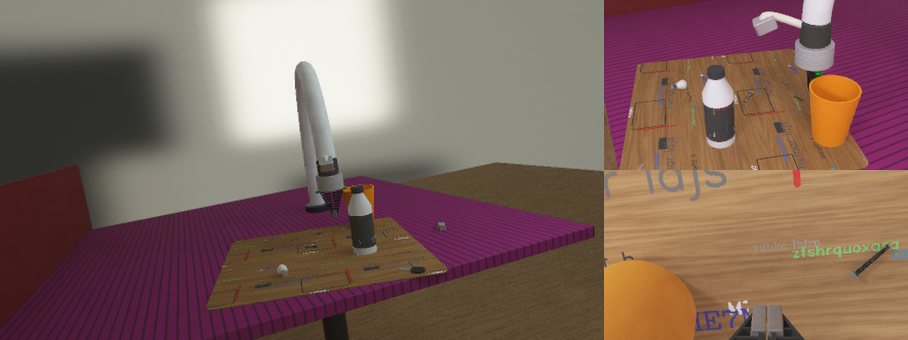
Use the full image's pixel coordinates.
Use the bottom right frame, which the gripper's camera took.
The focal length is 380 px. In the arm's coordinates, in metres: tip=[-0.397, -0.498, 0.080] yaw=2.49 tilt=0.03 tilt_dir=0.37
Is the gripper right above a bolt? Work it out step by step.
Bolt: pixel (870, 262)
Going straight down, the gripper lands at: (768, 282)
Offset right in the picture ~ 0.054 m
Offset up in the picture ~ 0.015 m
Picture right, in the arm's axes = (cos(yaw), sin(yaw)) = (cos(2.49), sin(2.49)) = (-0.795, 0.606)
Picture up, in the arm's axes = (-sin(yaw), cos(yaw)) = (-0.606, -0.795)
Move = offset right * picture right + offset up * picture up = 0.054 * (-0.795, 0.606) + 0.015 * (-0.606, -0.795) = (-0.052, 0.021) m
Target = tip + move = (-0.397, -0.498) + (-0.052, 0.021) = (-0.449, -0.477) m
Length of the move = sqrt((-0.052)**2 + 0.021**2) = 0.056 m
Lined up (within 0.02 m)? 0.056 >= 0.02, so no
